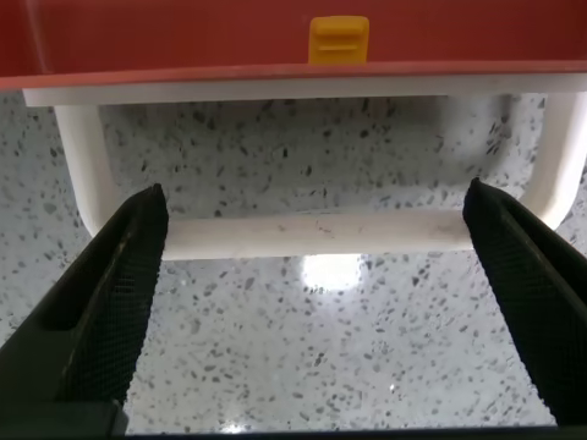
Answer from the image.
Any idea how far point x=377, y=391 is from the white handle at x=316, y=230 (inches)? Answer absent if you can't see it. Answer: 4.1 in
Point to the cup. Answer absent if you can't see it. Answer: absent
